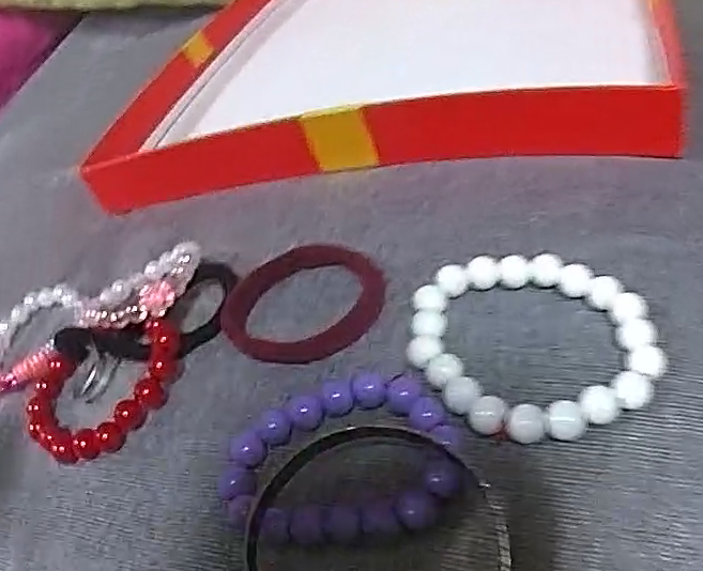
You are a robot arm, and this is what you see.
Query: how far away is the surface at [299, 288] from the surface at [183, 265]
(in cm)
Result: That's roughly 4.2 cm.
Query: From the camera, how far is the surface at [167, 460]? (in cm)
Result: It's roughly 18.2 cm from the lens.
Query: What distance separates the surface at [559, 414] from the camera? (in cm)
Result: 15.1 cm.
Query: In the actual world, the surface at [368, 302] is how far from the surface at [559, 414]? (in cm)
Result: Roughly 7.0 cm in a straight line.
